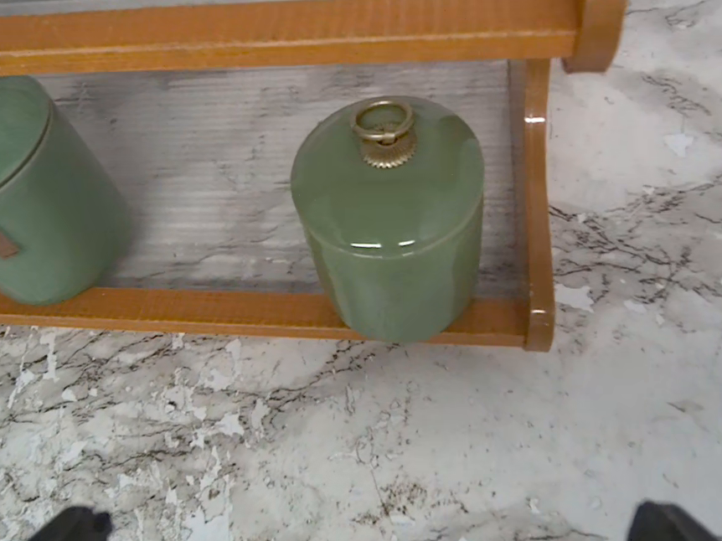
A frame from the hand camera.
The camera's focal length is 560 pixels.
longest dimension the straddled green canister seen at (390,161)
(in cm) No need to be exact.
=> about 10 centimeters
How far from the camera would you say the straddled green canister seen at (390,161) is? (in cm) No need to be exact.
=> about 21 centimeters
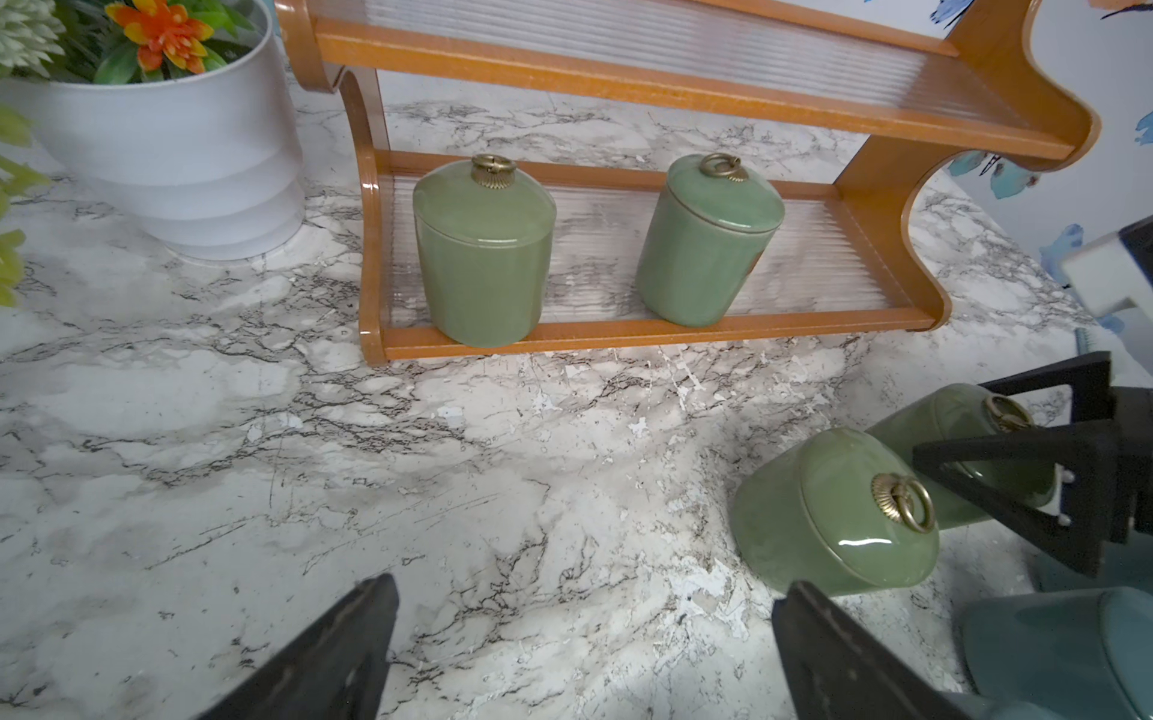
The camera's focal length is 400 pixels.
How far from the camera would you say the green canister seen at (486,211) is? (in cm) No need to be exact.
=> about 20 centimeters
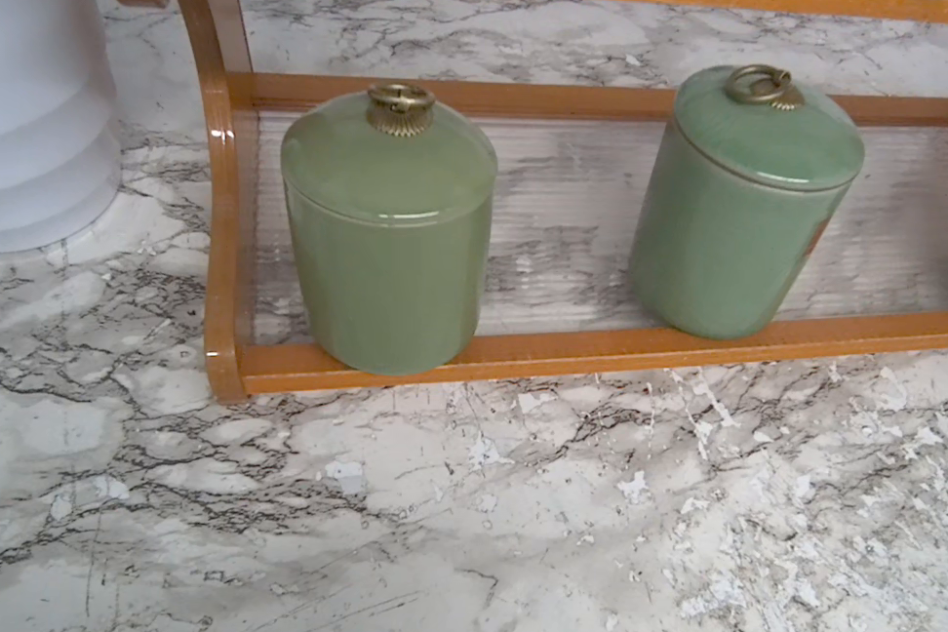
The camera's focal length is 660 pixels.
How far from the camera would you say the sage green canister seen at (389,165) is? (in cm) No need to be exact.
=> about 22 centimeters
